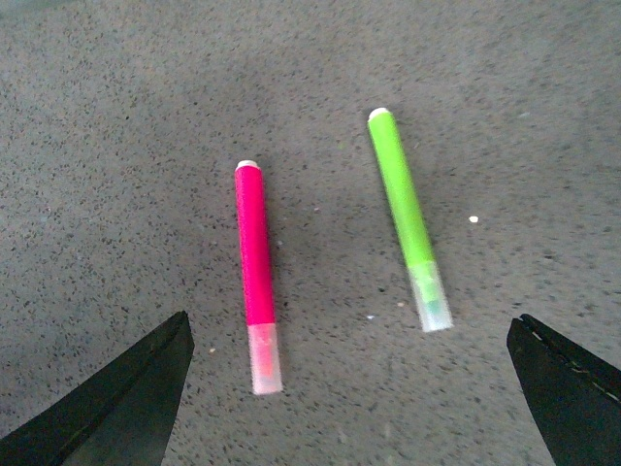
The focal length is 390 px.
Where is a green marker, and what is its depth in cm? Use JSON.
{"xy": [412, 235], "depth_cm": 20.6}
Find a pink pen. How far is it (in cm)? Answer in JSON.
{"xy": [248, 179], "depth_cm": 22.3}
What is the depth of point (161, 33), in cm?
27.4
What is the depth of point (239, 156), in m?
0.24
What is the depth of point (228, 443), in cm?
20.0
